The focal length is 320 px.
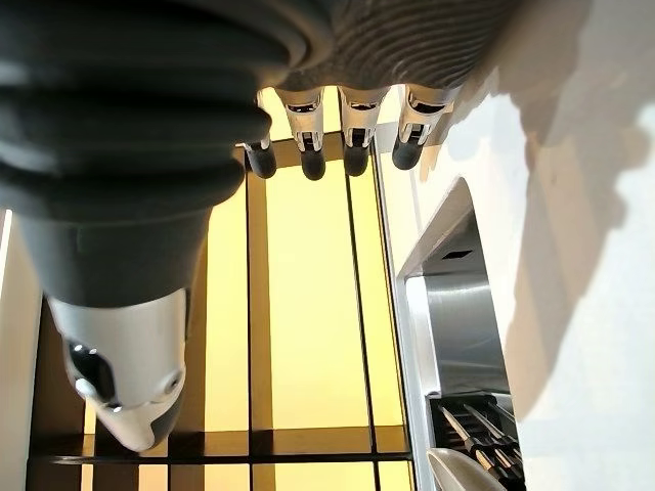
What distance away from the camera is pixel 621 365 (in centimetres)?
5.6

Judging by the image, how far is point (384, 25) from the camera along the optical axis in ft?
0.232

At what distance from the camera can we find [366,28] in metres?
0.071

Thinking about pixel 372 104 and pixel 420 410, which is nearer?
pixel 372 104

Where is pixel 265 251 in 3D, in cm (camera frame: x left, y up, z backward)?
(11.5, 2.5, -79.3)

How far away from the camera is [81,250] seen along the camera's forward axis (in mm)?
55

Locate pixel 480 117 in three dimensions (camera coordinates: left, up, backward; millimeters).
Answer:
(-54, 47, -105)

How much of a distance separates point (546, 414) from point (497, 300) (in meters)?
0.035

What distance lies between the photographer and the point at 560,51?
0.064m

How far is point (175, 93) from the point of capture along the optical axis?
5.2 cm

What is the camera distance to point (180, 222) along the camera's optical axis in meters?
0.061

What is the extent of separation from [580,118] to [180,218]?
0.254ft

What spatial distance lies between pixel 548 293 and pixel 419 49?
6.6cm

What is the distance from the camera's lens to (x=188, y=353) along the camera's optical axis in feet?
2.547

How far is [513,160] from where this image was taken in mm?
86

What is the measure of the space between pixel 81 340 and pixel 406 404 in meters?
0.575

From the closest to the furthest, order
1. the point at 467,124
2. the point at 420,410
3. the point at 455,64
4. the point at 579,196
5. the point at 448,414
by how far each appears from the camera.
the point at 579,196, the point at 455,64, the point at 467,124, the point at 448,414, the point at 420,410

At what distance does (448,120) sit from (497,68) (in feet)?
0.163

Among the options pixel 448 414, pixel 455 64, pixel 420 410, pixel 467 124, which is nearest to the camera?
pixel 455 64

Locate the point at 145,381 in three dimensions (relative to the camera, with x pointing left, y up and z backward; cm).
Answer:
(3.7, -2.7, -7.2)

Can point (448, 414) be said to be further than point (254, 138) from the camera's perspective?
Yes

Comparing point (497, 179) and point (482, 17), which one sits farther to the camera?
point (497, 179)

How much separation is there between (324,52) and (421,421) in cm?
55.7
